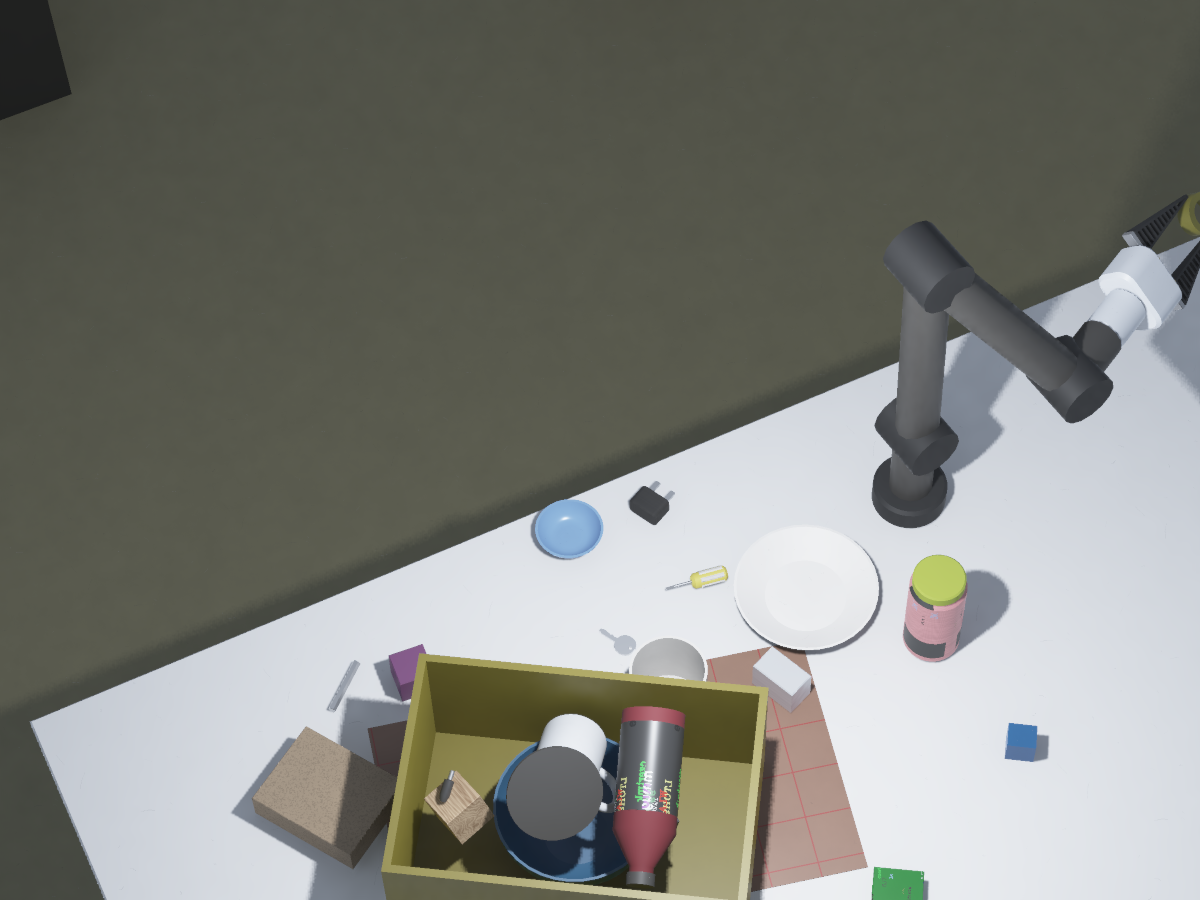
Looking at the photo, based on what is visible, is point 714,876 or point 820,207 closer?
point 714,876

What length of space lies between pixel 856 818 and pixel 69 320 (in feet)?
5.753

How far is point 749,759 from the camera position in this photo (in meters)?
3.425

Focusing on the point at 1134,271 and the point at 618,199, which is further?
the point at 618,199

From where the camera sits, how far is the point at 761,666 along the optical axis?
3.454 meters

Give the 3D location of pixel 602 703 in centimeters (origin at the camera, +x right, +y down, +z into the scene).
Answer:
(0.3, 27.7, 335.5)

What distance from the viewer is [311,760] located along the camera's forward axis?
134.13 inches

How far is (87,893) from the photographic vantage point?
13.540ft

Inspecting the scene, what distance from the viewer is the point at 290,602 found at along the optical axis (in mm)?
4364

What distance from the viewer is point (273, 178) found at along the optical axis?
15.666 ft

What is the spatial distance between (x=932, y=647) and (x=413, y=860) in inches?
24.86

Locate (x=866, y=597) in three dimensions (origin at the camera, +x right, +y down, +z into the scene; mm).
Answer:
(306, 170, 3529)

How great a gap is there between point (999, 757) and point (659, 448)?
1169mm

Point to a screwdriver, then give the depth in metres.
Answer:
(706, 577), 3.547 metres

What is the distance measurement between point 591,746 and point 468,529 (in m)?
1.144

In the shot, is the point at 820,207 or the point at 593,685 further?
the point at 820,207

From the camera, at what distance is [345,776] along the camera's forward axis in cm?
339.5

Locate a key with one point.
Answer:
(621, 643)

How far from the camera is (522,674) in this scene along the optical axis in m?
3.321
